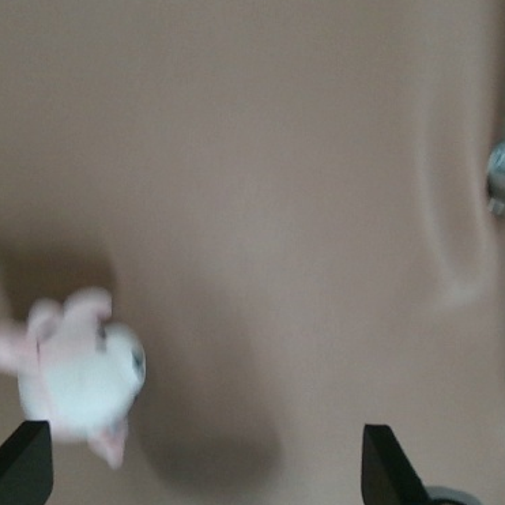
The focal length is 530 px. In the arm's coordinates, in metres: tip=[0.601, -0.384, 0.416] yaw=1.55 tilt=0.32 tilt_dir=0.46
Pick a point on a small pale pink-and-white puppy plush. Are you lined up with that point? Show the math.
Small pale pink-and-white puppy plush: pixel (78, 366)
Spot straight below the gripper: (167, 176)
Gap right in the image ≈ -0.096 m
Gap up in the image ≈ -0.147 m
Image right, in the arm's axes = (cos(yaw), sin(yaw)) = (cos(1.55), sin(1.55)) = (0.021, 1.000)
Image up, in the arm's axes = (-sin(yaw), cos(yaw)) = (-1.000, 0.021)
Move = gap right × image right + gap up × image up = -0.096 × (0.021, 1.000) + (-0.147) × (-1.000, 0.021) = (0.145, -0.099) m
New position = tip + move = (0.601, -0.384) + (0.145, -0.099) = (0.746, -0.483) m
Distance to move = √(0.145² + (-0.099)²) = 0.176 m
Lined up (within 0.02 m)? 0.176 ≥ 0.02, so no
